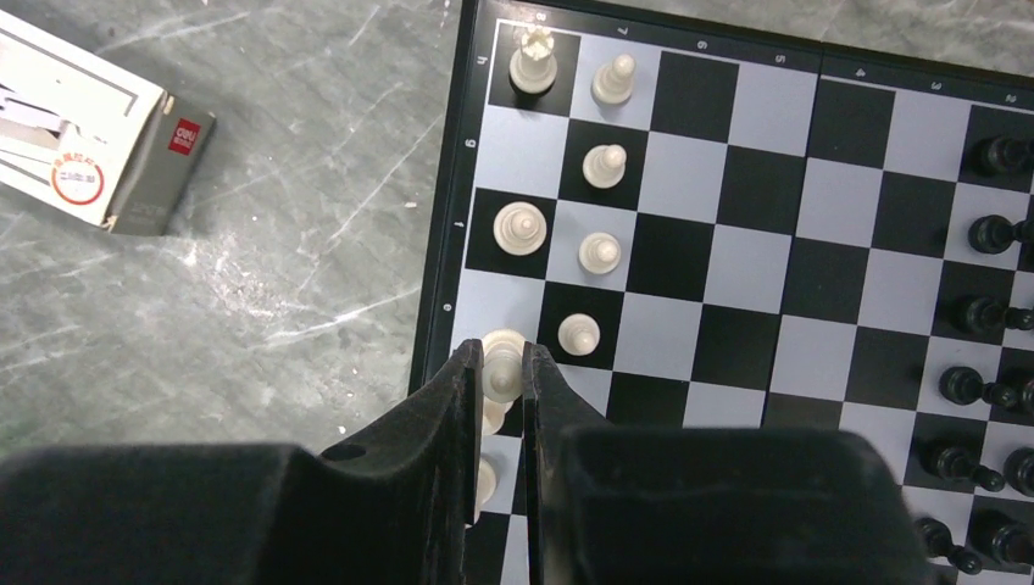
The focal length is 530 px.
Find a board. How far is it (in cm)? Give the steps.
Position in the image: (799, 200)
Edges: (433, 211), (956, 304)
Apparent size = √((956 - 433)² + (304 - 211)²) = 531 px
Physical size ≈ 21.5 cm
Distance = focal length × physical size / apparent size = 530 × 21.5 / 531 = 21.5 cm
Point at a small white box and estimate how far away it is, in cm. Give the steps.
Position in the image: (101, 137)
Edges: (44, 201), (109, 63)
Apparent size = √((109 - 44)² + (201 - 63)²) = 153 px
Physical size ≈ 5.2 cm
Distance = focal length × physical size / apparent size = 530 × 5.2 / 153 = 18.0 cm
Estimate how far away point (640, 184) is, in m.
0.205
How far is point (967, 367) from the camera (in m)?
0.211
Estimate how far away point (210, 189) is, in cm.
21.4
